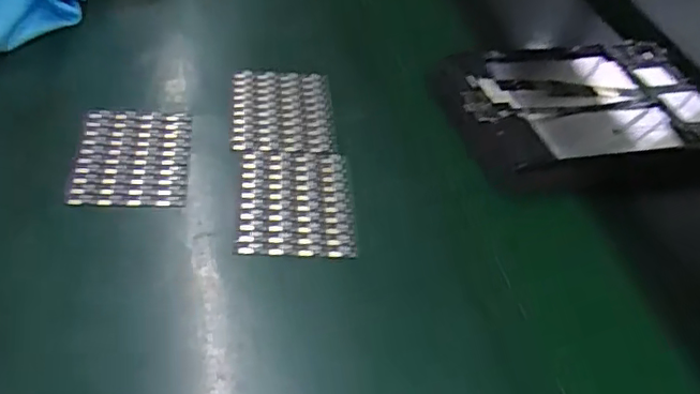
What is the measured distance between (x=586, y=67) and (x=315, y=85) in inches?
10.80

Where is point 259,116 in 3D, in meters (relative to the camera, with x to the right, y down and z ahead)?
(-0.077, -0.069, 0.525)

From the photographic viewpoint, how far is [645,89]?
61.5 centimetres

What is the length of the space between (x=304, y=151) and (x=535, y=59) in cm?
26.9

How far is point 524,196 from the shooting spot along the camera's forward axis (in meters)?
0.50

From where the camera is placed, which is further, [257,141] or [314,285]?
[257,141]

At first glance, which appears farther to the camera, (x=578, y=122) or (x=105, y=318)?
(x=578, y=122)

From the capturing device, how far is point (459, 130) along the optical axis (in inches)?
20.45

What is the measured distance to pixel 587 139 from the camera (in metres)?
0.55

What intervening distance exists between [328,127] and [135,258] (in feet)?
0.67

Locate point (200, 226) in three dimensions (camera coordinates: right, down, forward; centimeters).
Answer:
(-10.4, 2.0, 42.4)

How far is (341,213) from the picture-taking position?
449mm

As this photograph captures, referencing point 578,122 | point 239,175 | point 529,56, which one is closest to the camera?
point 239,175

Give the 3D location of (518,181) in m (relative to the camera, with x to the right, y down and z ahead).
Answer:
(0.129, -0.012, 0.496)

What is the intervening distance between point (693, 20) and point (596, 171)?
0.77 meters

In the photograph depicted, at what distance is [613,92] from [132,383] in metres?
0.50

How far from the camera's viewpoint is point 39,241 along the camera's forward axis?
40.3 cm

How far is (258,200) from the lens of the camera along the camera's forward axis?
1.482ft

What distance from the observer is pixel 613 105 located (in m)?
0.59

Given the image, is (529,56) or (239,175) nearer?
(239,175)

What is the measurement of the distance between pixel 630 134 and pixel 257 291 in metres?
0.36

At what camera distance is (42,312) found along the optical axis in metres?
0.36

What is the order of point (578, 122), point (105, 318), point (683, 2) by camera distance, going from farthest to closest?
point (683, 2) > point (578, 122) > point (105, 318)
